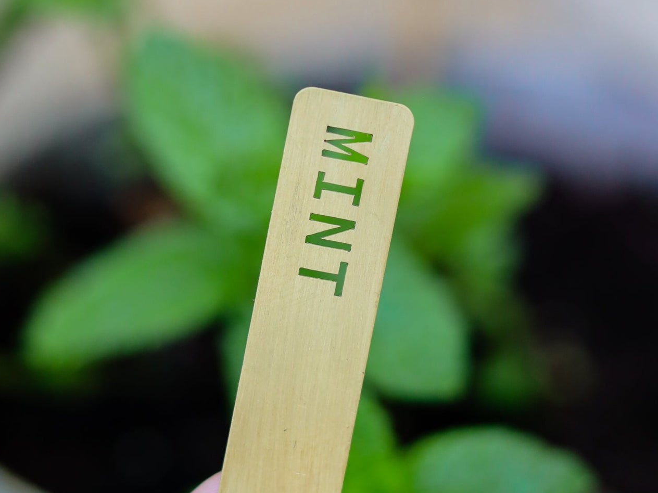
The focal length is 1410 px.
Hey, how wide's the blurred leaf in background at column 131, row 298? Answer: ~2.3 cm
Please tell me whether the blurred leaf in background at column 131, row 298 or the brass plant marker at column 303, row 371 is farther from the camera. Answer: The blurred leaf in background
